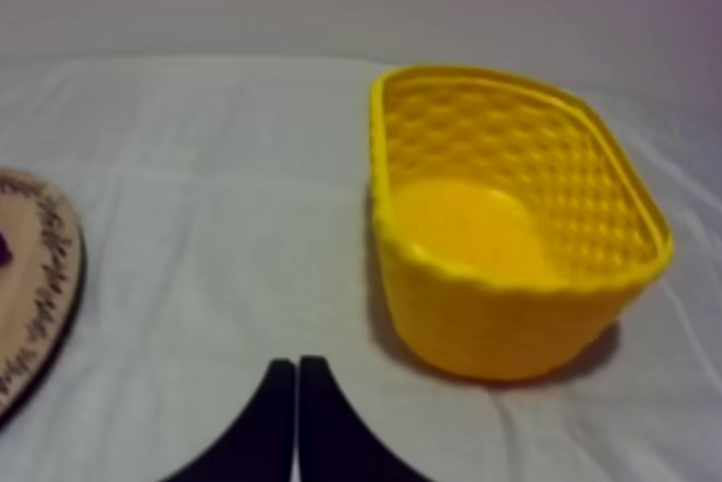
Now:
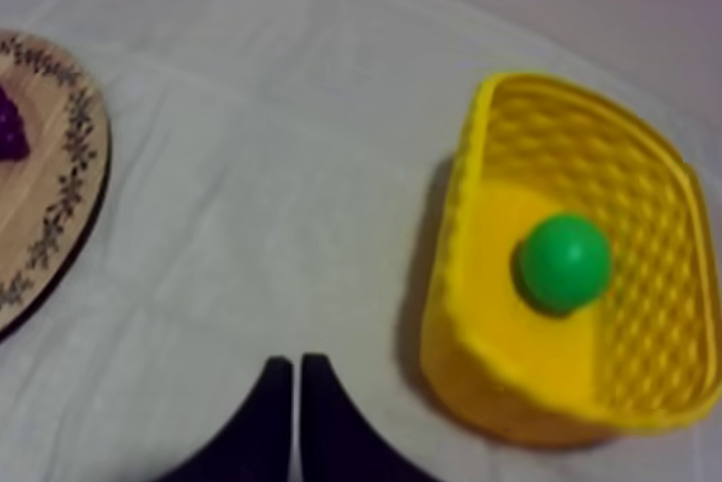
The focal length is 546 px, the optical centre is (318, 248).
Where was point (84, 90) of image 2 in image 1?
[49, 196]
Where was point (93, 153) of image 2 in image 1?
[67, 240]
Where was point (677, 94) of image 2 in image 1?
[569, 71]
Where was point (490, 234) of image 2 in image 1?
[430, 223]
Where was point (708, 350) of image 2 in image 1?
[650, 231]
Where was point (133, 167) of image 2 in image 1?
[105, 248]
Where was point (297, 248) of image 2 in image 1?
[262, 276]
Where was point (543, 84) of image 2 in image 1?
[429, 78]
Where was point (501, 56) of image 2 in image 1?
hidden
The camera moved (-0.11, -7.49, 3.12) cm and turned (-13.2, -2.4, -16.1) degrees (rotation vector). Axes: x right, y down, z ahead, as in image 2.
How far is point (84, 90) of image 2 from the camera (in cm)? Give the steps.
In image 1: (49, 196)
Lens distortion: too large to triangulate
Depth by eye: about 35.3 cm
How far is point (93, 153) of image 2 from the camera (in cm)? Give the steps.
In image 1: (67, 240)
Lens distortion: too large to triangulate
Depth by eye: about 32.9 cm
